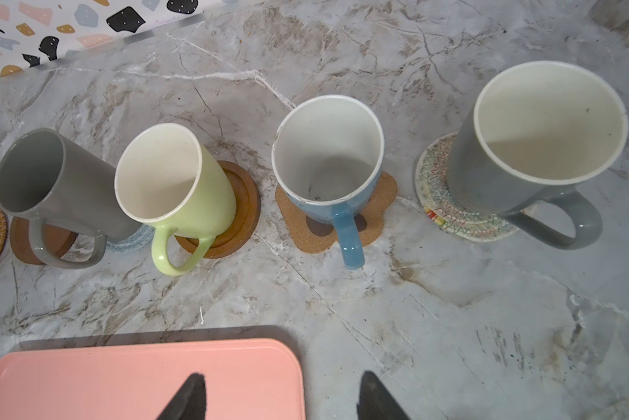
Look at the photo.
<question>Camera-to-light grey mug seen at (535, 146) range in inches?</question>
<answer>9.1in</answer>
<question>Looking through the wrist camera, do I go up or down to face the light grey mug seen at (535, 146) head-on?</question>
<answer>Up</answer>
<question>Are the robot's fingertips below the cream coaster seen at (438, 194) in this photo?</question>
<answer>Yes</answer>
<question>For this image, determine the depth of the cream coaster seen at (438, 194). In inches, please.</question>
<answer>11.1in</answer>
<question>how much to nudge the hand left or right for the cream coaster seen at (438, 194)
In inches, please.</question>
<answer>Right: 6.1in</answer>
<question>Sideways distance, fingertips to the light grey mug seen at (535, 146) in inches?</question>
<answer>Right: 8.1in</answer>
